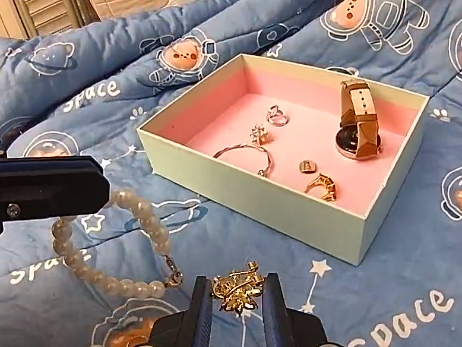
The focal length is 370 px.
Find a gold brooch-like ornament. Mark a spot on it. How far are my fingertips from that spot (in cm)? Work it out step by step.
Where the fingertips would meet: at (242, 291), depth ≈ 12.9 cm
Gold brooch-like ornament: at (237, 288), depth ≈ 12.6 cm
Ahead = object depth - fingertip depth = 12.6 - 12.9 = -0.3 cm
Right of the fingertips ≈ -0.2 cm
Down from the fingertips ≈ -0.2 cm
Straight-line distance = √(ahead² + right² + down²) = √((-0.3)² + (-0.2)² + (-0.2)²) = 0.4 cm
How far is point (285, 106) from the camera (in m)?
0.370
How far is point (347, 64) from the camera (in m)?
0.367
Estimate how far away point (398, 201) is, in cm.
25.6
